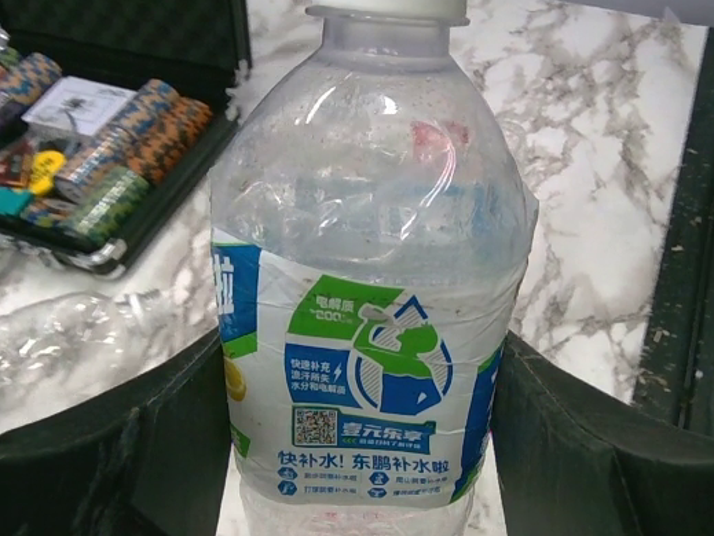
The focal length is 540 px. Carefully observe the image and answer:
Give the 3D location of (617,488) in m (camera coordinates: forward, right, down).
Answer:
(0.061, 0.031, 0.026)

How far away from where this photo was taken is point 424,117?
0.327ft

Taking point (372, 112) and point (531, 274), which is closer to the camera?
point (372, 112)

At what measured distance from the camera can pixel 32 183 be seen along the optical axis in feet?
1.56

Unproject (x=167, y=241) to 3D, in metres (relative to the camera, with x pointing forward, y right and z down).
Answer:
(0.456, -0.157, -0.022)

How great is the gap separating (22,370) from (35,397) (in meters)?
0.03

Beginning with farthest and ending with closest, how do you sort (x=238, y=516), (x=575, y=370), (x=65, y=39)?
(x=65, y=39) → (x=575, y=370) → (x=238, y=516)

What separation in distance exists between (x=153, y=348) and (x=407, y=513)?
0.31 meters

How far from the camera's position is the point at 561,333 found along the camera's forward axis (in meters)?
0.37

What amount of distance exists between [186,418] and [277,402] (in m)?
0.02

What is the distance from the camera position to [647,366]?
354 mm

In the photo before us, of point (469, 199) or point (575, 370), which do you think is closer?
point (469, 199)

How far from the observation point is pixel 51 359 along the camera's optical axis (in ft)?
1.30

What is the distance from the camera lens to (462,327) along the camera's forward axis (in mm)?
104

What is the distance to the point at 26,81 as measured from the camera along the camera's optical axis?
0.54 m

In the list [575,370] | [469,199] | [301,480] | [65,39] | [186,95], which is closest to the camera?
[469,199]

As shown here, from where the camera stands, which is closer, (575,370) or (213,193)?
(213,193)

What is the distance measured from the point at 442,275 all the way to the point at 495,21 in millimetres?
610

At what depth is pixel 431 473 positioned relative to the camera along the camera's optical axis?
0.412 feet

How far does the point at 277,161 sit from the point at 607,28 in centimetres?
62.5

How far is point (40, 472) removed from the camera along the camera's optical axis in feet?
0.20

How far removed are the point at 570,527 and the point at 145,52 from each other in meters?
0.58

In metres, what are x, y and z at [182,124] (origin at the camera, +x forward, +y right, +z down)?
(0.478, -0.152, -0.125)
